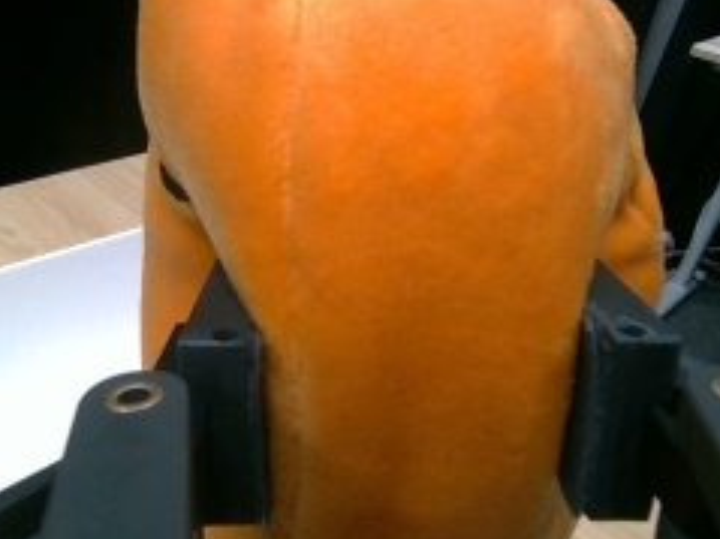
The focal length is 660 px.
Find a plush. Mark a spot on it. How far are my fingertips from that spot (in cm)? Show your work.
Where the fingertips would meet: pixel (396, 284), depth ≈ 11.2 cm
Plush: pixel (396, 167), depth ≈ 6.8 cm
Ahead = object depth - fingertip depth = 6.8 - 11.2 = -4.4 cm
Right of the fingertips ≈ -0.4 cm
Down from the fingertips ≈ -1.5 cm
Distance = sqrt(ahead^2 + right^2 + down^2) = sqrt((-4.4)^2 + (-0.4)^2 + (-1.5)^2) = 4.7 cm
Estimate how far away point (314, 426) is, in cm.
7.5
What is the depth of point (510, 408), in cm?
7.6
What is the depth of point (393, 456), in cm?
7.7
